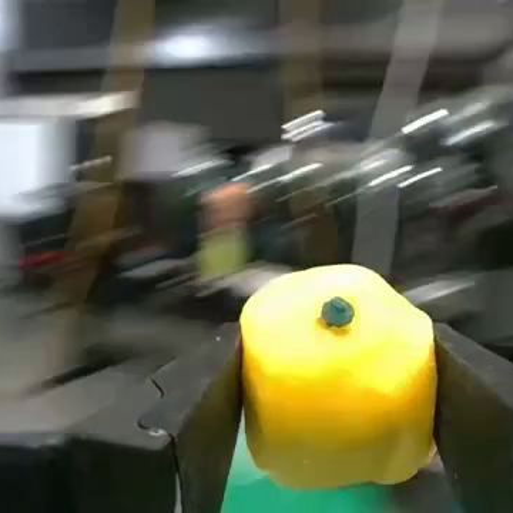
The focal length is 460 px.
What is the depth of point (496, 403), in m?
0.069
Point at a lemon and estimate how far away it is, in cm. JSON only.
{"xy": [338, 337], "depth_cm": 9.2}
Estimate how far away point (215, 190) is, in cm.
315.2
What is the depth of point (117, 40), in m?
3.496
